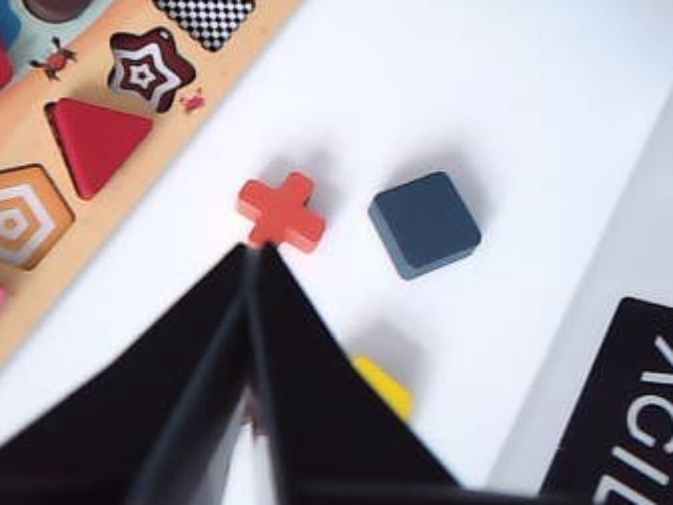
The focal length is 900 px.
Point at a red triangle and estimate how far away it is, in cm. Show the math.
Location: (96, 138)
Edge pixels: (64, 153), (151, 119)
Apparent span = sqrt((151 - 64)^2 + (153 - 119)^2) = 93 px
True span ≈ 4.0 cm
Depth = focal length * true span / apparent span = 900 * 4.0 / 93 = 38.7 cm
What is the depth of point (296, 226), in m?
0.383
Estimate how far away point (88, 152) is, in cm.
37.2
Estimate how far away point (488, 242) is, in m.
0.412
